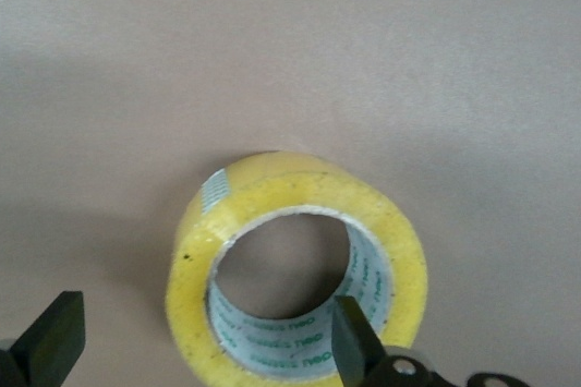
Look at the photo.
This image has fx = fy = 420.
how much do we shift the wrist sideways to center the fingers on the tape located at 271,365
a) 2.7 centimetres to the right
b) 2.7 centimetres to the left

a

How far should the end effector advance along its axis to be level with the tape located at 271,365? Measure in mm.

21 millimetres.

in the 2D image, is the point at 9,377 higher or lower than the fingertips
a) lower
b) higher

a

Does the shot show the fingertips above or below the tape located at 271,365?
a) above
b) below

a

